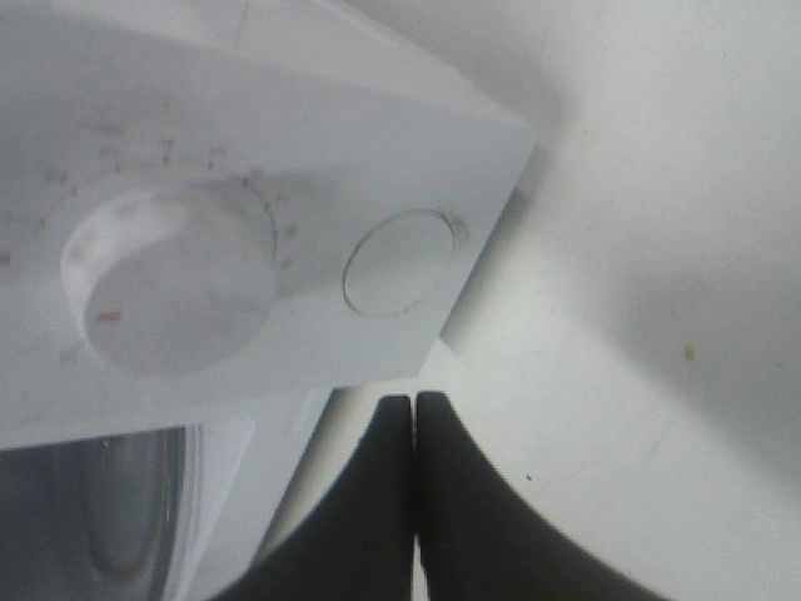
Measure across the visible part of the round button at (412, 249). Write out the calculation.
True span: about 3.5 cm
Edges: (353, 309), (445, 217)
Span in the image = sqrt((445 - 353)^2 + (309 - 217)^2) = 130 px
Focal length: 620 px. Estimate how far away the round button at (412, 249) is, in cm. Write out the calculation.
Depth = focal length * true span / span in the image = 620 * 3.5 / 130 = 16.7 cm
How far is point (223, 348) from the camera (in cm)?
13.2
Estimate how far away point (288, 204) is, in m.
0.14
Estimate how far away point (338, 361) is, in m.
0.18
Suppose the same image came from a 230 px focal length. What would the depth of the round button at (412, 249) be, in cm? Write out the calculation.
Depth = focal length * true span / span in the image = 230 * 3.5 / 130 = 6.2 cm
